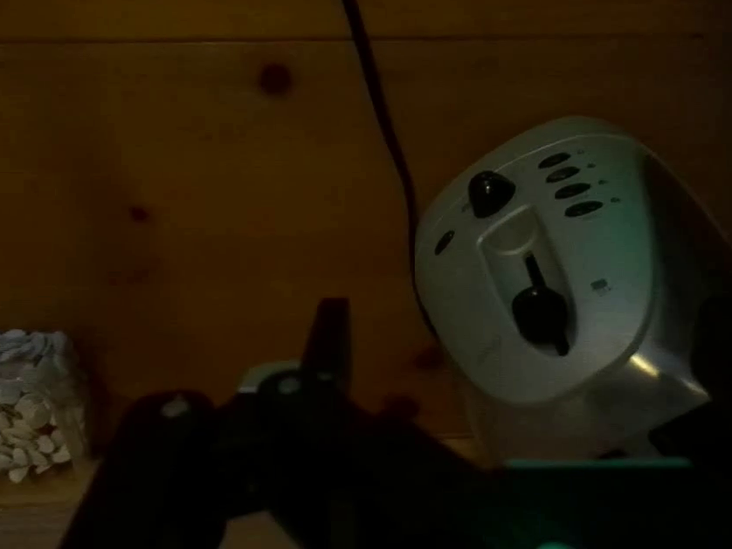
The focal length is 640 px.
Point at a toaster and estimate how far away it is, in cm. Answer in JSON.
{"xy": [573, 253], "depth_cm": 26.0}
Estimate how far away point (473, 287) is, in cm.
29.4
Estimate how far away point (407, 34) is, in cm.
35.0
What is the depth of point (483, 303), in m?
0.286
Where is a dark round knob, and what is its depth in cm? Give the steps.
Location: (492, 189)
Edges: (471, 208), (503, 176)
Span in the image = √((503 - 471)² + (208 - 176)²) = 45 px
True span ≈ 2.2 cm
Depth = focal length · true span / span in the image = 640 · 2.2 / 45 = 31.3 cm
